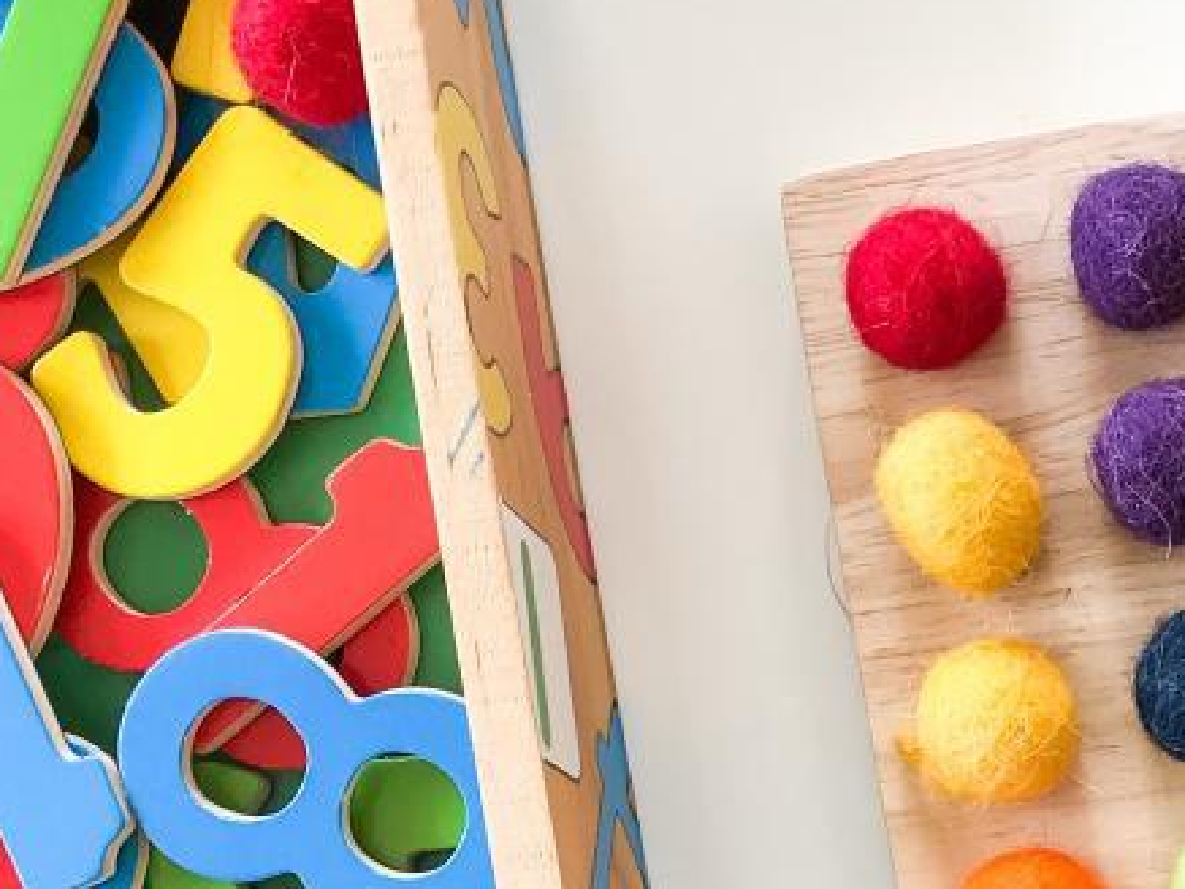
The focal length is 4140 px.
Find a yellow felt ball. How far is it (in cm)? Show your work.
Location: (961, 500)
Edge pixels: (915, 416), (1004, 586)
Size in the image = sqrt((1004 - 915)**2 + (586 - 416)**2) = 192 px
Real size ~ 2.1 cm
Depth = focal length * real size / size in the image = 4140 * 2.1 / 192 = 45.3 cm
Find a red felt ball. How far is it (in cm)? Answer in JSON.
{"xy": [299, 33], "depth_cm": 44.2}
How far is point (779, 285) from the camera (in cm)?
48.2
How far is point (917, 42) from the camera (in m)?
0.479
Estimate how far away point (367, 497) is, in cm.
45.8
